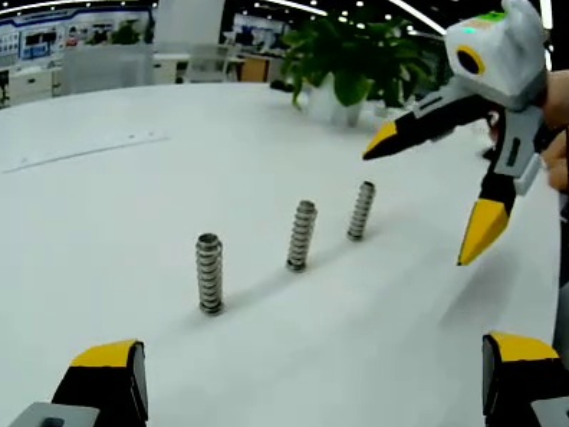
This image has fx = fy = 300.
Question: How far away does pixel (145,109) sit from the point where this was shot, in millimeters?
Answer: Approx. 644 mm.

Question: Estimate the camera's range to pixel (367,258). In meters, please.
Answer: Approx. 0.273 m.

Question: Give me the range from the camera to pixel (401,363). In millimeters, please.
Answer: Approx. 174 mm.

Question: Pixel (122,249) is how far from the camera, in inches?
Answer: Approx. 9.3 in.

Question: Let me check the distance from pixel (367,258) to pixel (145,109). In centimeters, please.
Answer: Approx. 62.2 cm.

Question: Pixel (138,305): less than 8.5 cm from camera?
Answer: No.

